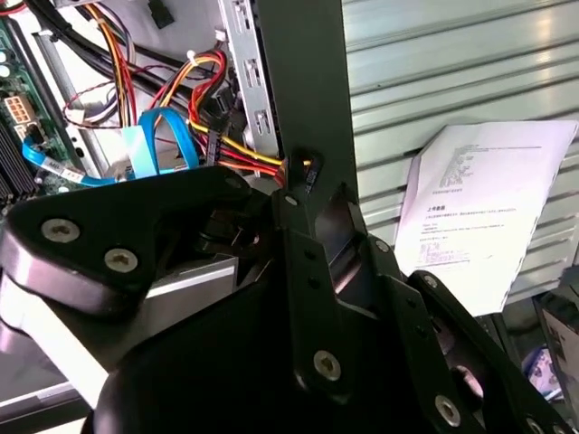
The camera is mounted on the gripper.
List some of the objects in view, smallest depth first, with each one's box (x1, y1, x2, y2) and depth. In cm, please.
black cable connector: [206, 129, 221, 166], 16.4 cm
blue flat cable: [138, 108, 199, 174], 21.1 cm
black cable: [24, 0, 191, 112], 23.5 cm
blue flat cable: [22, 137, 116, 187], 24.4 cm
green circuit board: [0, 20, 80, 197], 26.0 cm
black cable connector: [26, 124, 46, 145], 26.9 cm
white paper sheet: [395, 121, 578, 316], 44.0 cm
black cable: [508, 321, 540, 336], 75.2 cm

